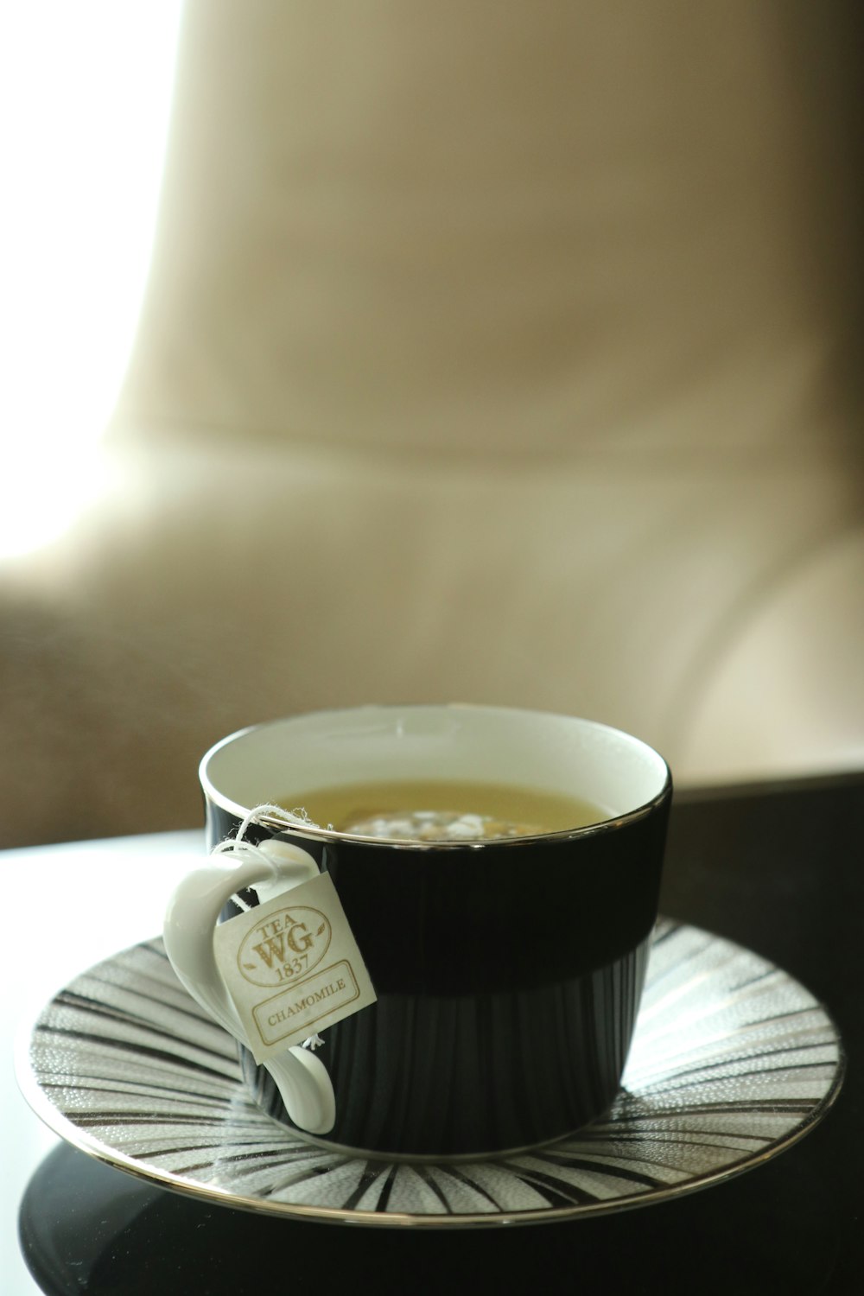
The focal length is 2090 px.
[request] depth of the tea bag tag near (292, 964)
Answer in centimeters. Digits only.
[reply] 37.3
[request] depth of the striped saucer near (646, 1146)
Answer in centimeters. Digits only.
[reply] 38.0
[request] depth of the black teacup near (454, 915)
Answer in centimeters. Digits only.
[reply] 37.3
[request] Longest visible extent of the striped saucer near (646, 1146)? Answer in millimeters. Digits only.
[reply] 150
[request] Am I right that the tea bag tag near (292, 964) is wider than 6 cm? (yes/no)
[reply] No.
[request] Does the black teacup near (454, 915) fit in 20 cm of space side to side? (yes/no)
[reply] Yes.
